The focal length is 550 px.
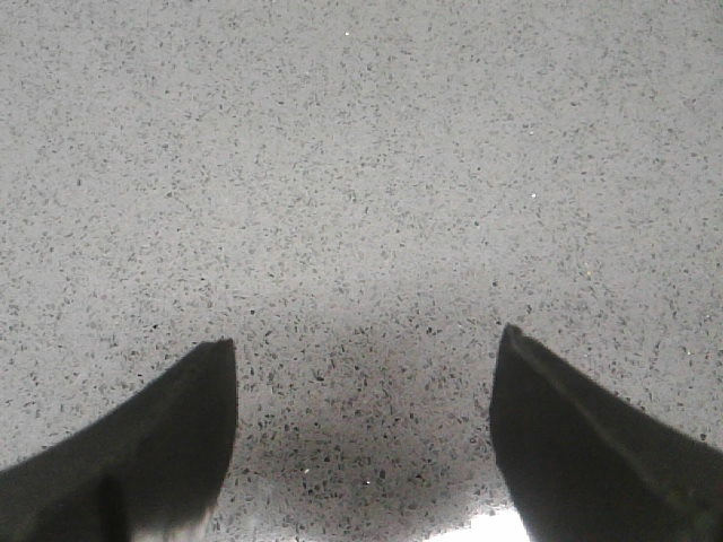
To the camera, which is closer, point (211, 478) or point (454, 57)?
point (211, 478)

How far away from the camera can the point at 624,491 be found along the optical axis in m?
0.07

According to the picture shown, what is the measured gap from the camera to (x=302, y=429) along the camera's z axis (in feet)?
0.82

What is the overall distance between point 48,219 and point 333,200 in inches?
5.79

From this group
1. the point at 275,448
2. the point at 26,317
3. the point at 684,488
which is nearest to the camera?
the point at 684,488

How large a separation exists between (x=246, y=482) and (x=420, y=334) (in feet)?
0.33

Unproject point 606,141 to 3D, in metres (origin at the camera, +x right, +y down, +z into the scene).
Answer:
(0.133, -0.057, 0.304)

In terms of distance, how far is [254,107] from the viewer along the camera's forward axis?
31.2 cm

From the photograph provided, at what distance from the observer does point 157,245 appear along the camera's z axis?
0.926 feet

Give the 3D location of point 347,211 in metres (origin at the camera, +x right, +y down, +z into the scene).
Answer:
(-0.008, -0.018, 0.289)

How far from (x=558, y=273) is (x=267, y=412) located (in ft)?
0.51

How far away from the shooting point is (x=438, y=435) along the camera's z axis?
0.25 m

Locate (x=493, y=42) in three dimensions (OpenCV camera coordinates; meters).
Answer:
(0.077, -0.120, 0.329)

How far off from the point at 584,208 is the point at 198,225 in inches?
7.90

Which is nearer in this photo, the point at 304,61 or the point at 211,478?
the point at 211,478

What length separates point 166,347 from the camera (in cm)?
26.4

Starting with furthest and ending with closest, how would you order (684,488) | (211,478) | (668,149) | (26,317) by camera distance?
(668,149) > (26,317) > (211,478) > (684,488)

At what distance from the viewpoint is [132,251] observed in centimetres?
28.1

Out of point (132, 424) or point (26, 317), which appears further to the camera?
point (26, 317)

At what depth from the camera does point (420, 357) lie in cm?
26.2

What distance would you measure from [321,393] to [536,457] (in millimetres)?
171

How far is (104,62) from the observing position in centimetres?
32.3

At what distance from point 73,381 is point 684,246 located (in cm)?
30.3
